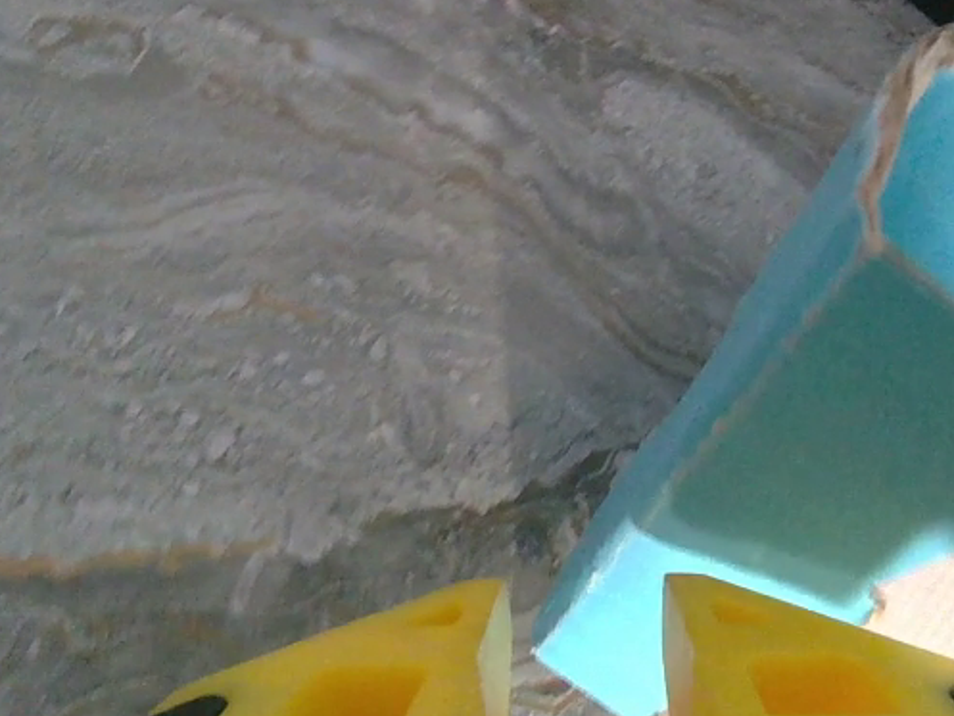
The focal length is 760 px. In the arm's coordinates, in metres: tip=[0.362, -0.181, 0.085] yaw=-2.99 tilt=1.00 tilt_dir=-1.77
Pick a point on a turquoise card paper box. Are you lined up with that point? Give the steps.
Turquoise card paper box: pixel (862, 430)
Going straight down, the gripper lands at: (415, 651)
Error right in the picture ≈ 0.015 m
Error up in the picture ≈ 0.016 m
Picture right, in the arm's axes = (cos(yaw), sin(yaw)) = (cos(-2.99), sin(-2.99)) = (-0.989, -0.151)
Picture up, in the arm's axes = (-sin(yaw), cos(yaw)) = (0.151, -0.989)
Move = error right × picture right + error up × picture up = 0.015 × (-0.989, -0.151) + 0.016 × (0.151, -0.989) = (-0.012, -0.018) m
Goal = tip + move = (0.362, -0.181) + (-0.012, -0.018) = (0.350, -0.199) m
Distance to move = √((-0.012)² + (-0.018)²) = 0.022 m
Lined up (within 0.02 m)? 0.022 ≥ 0.02, so no
